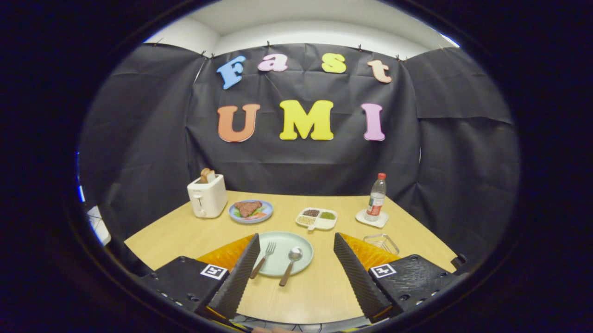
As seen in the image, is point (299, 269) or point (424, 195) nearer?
point (299, 269)

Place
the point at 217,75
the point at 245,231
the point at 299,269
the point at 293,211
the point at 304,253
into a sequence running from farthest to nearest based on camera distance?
the point at 217,75 > the point at 293,211 > the point at 245,231 > the point at 304,253 > the point at 299,269

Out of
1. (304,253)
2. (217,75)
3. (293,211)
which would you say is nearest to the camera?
(304,253)

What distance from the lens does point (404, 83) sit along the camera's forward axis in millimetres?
800

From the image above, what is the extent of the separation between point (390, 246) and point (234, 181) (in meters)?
1.003

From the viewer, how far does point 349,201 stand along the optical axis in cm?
77.1

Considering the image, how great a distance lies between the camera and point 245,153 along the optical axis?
96.0 centimetres

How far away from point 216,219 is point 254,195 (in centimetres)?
33.6

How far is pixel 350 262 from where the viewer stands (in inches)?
3.38

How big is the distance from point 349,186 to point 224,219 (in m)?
0.821

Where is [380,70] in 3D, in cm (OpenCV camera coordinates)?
(67.0, -96.1, 82.0)

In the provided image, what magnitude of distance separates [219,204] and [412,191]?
50.55 inches

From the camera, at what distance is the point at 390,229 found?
45.8cm

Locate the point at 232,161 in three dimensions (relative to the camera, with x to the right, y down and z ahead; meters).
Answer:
(-0.469, -0.067, 0.955)

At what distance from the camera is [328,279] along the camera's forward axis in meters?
0.265

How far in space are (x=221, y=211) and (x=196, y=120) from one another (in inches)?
29.77

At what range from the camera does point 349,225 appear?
0.537 metres

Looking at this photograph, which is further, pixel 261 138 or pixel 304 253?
pixel 261 138

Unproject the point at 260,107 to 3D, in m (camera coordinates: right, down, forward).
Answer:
(-0.276, -0.485, 0.906)

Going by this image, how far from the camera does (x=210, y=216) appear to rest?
0.511 metres

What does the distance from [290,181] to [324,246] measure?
0.637 metres

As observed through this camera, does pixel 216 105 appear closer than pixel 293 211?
No

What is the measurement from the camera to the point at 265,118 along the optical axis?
3.037ft
